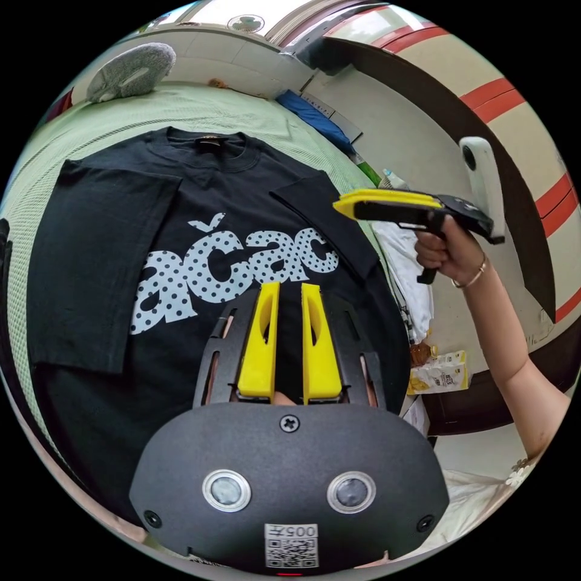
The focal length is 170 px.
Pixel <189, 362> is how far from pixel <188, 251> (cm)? 11.3 cm
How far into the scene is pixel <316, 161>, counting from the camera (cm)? 44.3 cm
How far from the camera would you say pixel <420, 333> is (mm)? 358 mm
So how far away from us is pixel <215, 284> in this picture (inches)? 6.5 in
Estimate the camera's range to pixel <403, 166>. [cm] 76.8 cm
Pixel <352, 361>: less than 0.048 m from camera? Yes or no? No
